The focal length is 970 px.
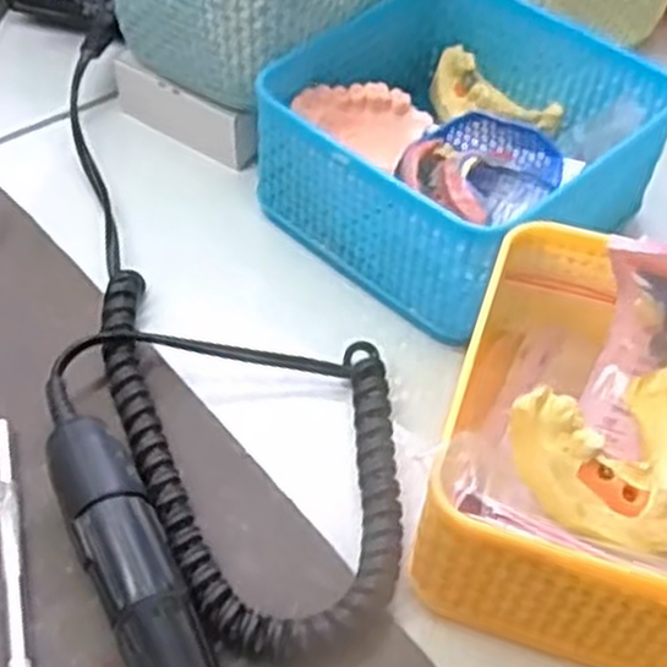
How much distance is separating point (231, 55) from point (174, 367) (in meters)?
0.137

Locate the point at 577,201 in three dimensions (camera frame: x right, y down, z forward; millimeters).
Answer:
(91, -49, 385)

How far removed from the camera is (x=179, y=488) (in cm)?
33.6

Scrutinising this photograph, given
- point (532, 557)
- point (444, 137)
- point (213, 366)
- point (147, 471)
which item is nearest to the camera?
point (532, 557)

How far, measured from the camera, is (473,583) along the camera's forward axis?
29.6cm

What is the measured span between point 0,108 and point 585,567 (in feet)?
1.397

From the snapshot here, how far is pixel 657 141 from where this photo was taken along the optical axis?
16.08 inches

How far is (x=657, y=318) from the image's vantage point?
348 millimetres

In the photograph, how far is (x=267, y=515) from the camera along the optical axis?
337mm

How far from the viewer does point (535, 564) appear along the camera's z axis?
277mm

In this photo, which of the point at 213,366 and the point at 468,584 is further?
the point at 213,366

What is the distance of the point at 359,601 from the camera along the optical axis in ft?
1.015

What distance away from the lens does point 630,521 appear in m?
0.296

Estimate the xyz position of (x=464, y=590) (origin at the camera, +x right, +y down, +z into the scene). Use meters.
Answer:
(0.040, 0.080, 0.300)

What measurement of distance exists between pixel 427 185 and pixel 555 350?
9.5cm

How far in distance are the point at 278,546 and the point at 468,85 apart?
0.248m

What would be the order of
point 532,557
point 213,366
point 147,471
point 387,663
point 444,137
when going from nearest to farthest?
point 532,557
point 387,663
point 147,471
point 213,366
point 444,137

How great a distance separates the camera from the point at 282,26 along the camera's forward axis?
40.8 centimetres

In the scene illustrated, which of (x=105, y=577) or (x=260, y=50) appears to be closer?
(x=105, y=577)

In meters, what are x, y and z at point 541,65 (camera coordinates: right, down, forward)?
(0.091, -0.118, 0.458)

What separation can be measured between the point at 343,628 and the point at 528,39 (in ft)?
0.924

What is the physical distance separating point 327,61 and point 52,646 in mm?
276
